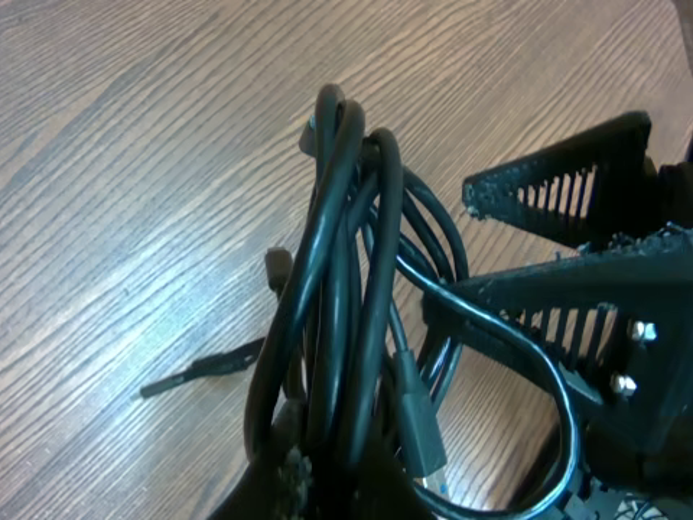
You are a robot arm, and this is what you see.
Which is the more distant of pixel <44, 348> and pixel <276, 449>?
=> pixel <44, 348>
For this image, determine the depth of pixel <221, 317>.
=> 0.365 meters
Am I right that pixel <207, 42> is closer to the camera than pixel <84, 426>, or not?
=> no
